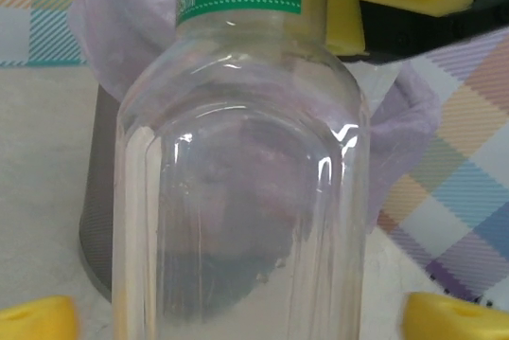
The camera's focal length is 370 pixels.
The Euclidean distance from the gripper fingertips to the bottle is 1.4 inches.
